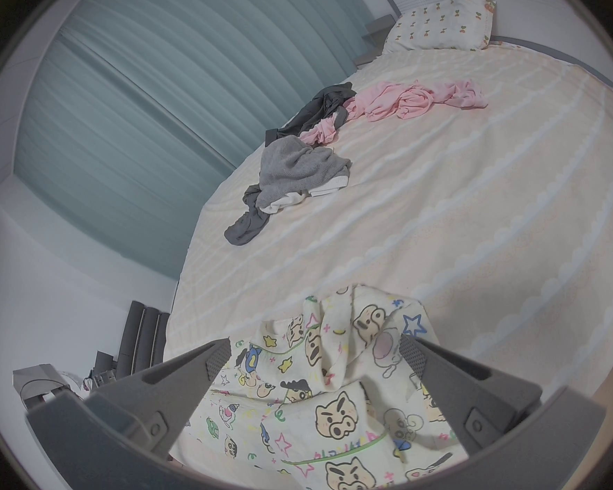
the depth at the point at (402, 297) in meters?
0.176
What margin of depth does the point at (216, 123) have over the point at (317, 216) in meters?
0.785
Tell me the distance from the camera to the point at (457, 269). (Unit: meters)
0.152
Give me the depth of the point at (452, 142). (Unit: meters)
0.219
